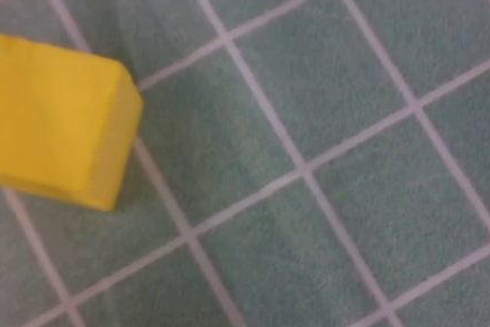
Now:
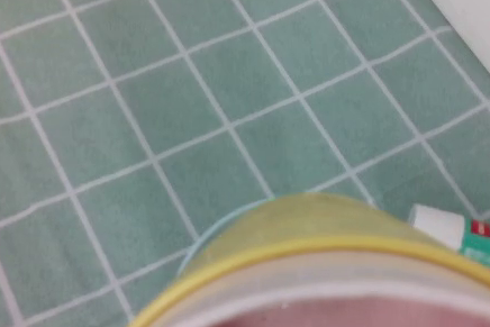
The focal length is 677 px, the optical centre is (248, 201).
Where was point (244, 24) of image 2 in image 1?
out of view
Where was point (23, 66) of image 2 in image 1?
out of view
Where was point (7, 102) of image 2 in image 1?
out of view
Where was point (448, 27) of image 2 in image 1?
out of view
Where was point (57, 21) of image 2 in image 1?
out of view
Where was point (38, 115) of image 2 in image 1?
out of view
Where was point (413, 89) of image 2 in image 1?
out of view
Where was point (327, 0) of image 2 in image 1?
out of view
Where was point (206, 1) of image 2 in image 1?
out of view
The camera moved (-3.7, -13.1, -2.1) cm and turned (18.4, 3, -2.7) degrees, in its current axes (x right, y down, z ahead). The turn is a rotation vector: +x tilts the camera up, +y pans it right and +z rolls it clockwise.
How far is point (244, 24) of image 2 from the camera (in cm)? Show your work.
Match in image 1: out of view, so can't triangulate
Depth by eye ≈ 37.4 cm
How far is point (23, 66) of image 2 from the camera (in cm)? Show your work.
Match in image 1: out of view, so can't triangulate
Depth by eye ≈ 35.1 cm
